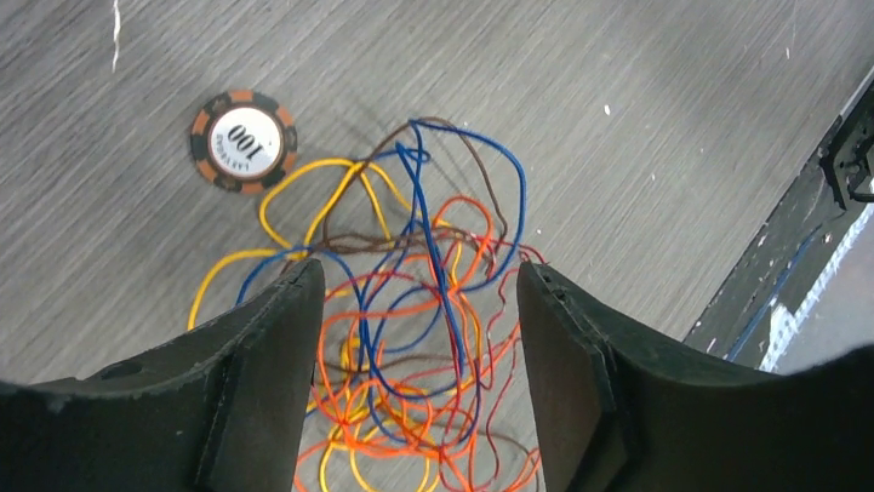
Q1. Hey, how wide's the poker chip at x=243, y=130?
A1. 39 millimetres

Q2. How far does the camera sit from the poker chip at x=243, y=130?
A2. 202 millimetres

